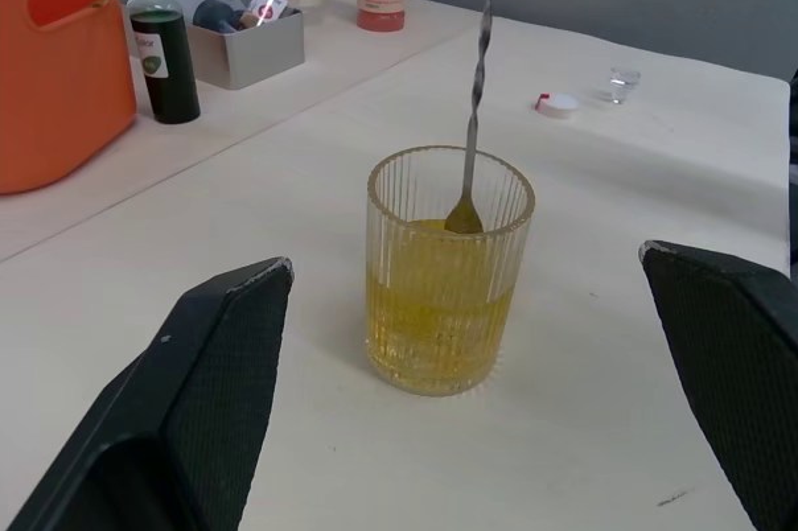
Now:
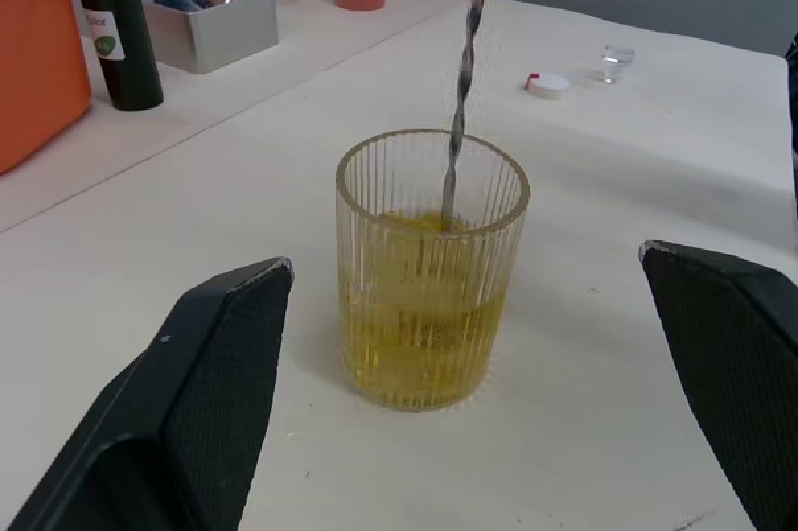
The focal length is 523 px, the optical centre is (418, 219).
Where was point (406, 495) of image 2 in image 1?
[423, 467]
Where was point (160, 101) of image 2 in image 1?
[197, 115]
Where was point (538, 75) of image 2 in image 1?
[548, 96]
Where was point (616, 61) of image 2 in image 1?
[623, 83]
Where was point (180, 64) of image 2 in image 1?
[215, 81]
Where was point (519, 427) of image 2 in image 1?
[524, 412]
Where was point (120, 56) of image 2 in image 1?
[164, 74]
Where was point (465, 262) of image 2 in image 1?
[478, 260]
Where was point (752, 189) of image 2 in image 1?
[748, 205]
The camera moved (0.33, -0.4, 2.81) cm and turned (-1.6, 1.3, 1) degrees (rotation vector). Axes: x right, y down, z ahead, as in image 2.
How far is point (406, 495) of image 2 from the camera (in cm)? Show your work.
Match in image 1: (423, 467)
Lens distortion: small
With the camera's turn undone = (423, 467) rotated by (1.6, -1.3, -1) degrees = (415, 449)
Disparity in y = 449 - 495 = -46 px
Pixels from centre = 449 - 219 = 230 px
Depth = (focal length · move down - pixels from centre · move ahead) / disparity = (523 · (-0.4) - 230 · 2.81) / (-46) = (-209.2 - 646.3) / (-46) = -855.5 / (-46) = 18.6 cm
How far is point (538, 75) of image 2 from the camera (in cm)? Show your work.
Match in image 1: (548, 96)
Lens distortion: small
With the camera's turn undone = (548, 96) rotated by (1.6, -1.3, -1) degrees = (534, 79)
Disparity in x = 534 - 538 = -4 px, too small to triangulate
Estimated depth ≈ 47.2 cm
